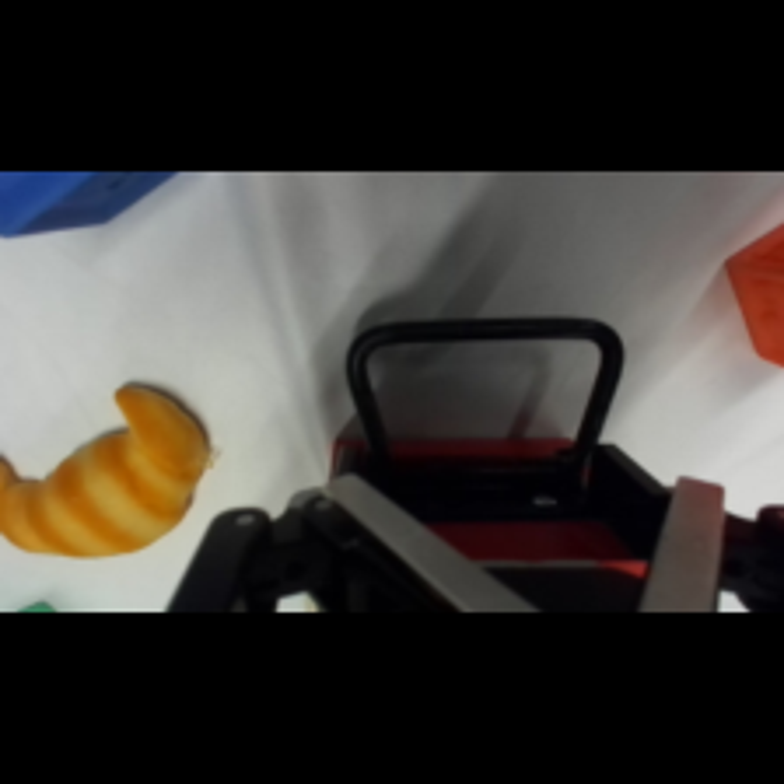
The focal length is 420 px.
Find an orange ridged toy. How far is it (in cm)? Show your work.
Pixel: (127, 491)
Endpoints: (14, 541), (199, 427)
Apparent size = sqrt((199 - 14)^2 + (541 - 427)^2) = 217 px
Physical size ≈ 9.9 cm
Distance from the camera = focal length * physical size / apparent size = 420 * 9.9 / 217 = 19.2 cm
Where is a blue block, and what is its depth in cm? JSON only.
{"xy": [29, 201], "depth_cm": 11.5}
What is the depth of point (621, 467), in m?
0.129
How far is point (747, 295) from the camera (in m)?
0.186
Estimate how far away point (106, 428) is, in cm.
19.6
